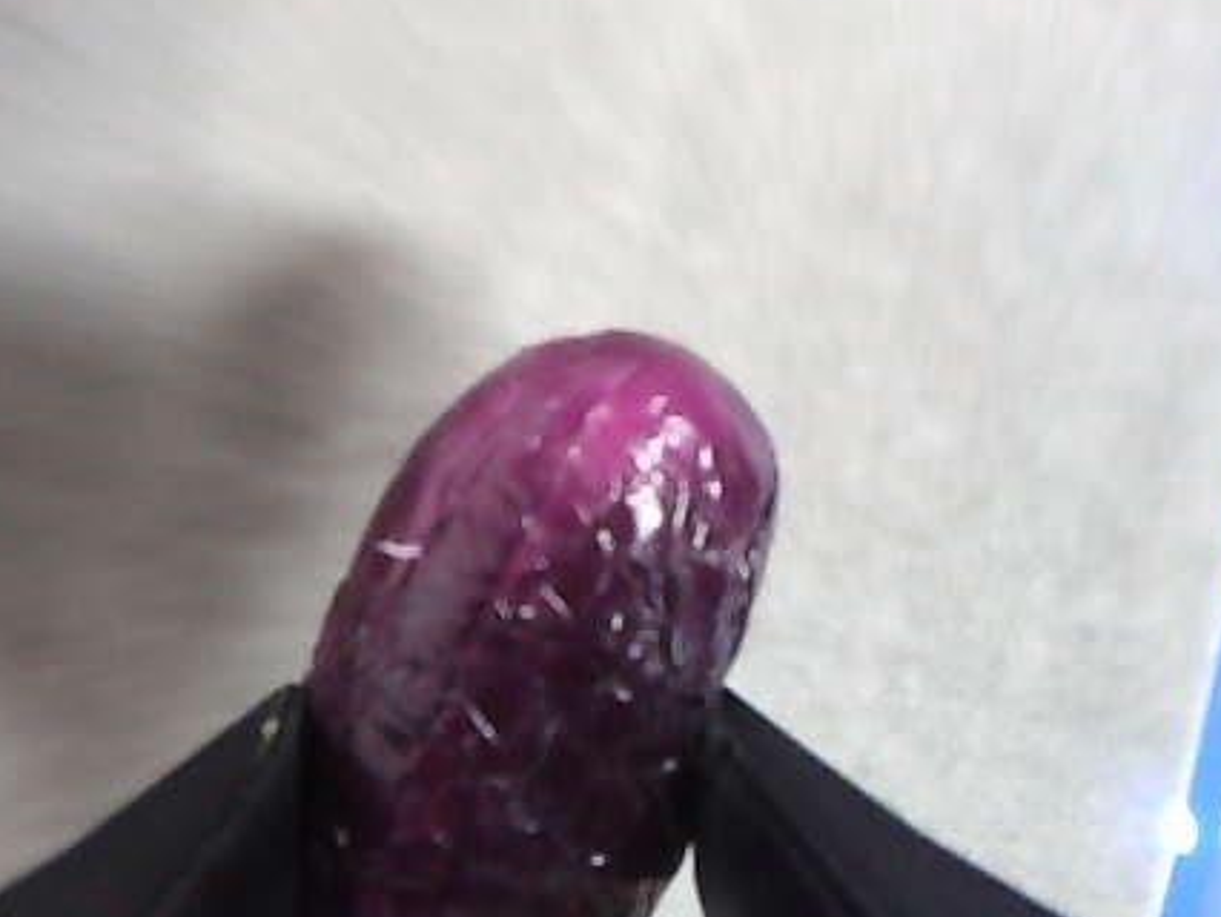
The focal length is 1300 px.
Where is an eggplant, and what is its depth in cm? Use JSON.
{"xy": [534, 663], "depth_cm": 10.5}
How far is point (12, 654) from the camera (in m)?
0.201
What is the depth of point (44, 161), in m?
0.193
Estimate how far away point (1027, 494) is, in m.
0.211
